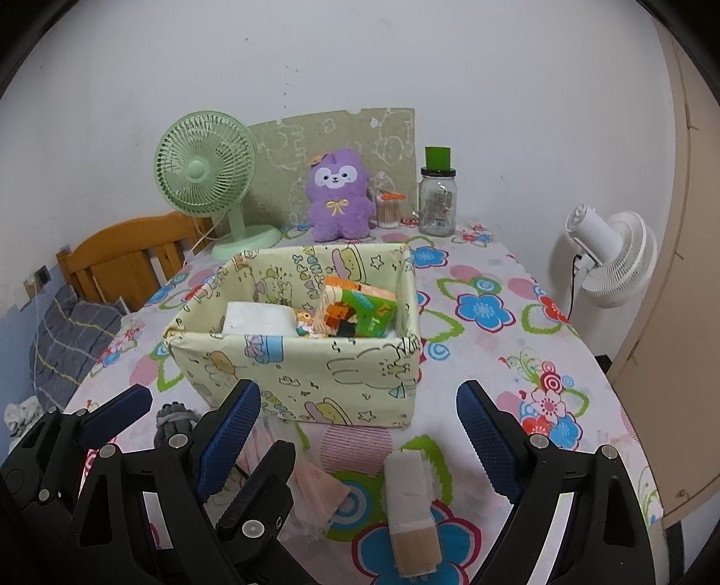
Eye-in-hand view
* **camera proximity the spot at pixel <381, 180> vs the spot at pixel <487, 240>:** The spot at pixel <487, 240>.
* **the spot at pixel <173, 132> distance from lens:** 361 millimeters.
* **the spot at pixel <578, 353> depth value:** 256 millimeters.
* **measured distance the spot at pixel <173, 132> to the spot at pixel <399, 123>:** 501 millimeters.
